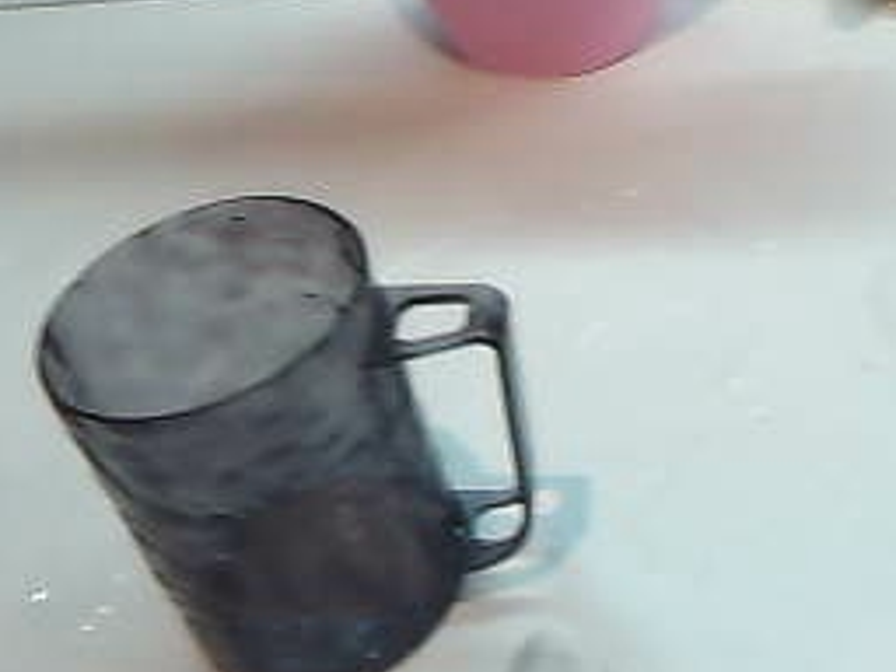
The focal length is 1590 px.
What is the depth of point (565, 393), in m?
0.45
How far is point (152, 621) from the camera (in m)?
0.42
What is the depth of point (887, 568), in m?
0.38
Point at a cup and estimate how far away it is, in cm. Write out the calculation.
Location: (218, 358)
Edge pixels: (194, 207), (438, 620)
Span in the image = sqrt((438 - 194)**2 + (620 - 207)**2) = 480 px
Physical span ~ 11.7 cm
Distance from the camera = focal length * physical span / span in the image = 1590 * 11.7 / 480 = 38.8 cm
